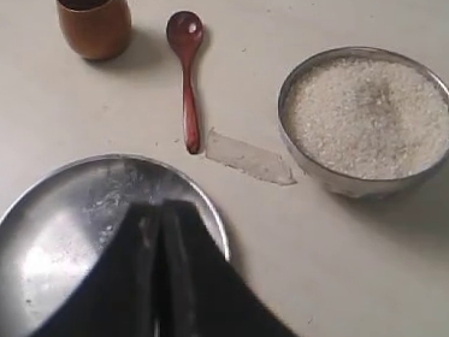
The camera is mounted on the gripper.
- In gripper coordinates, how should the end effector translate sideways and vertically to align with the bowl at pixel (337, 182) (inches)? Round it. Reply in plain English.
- It's 5 in right and 6 in down.
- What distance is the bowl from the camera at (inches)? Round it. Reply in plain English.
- Looks like 18 in.
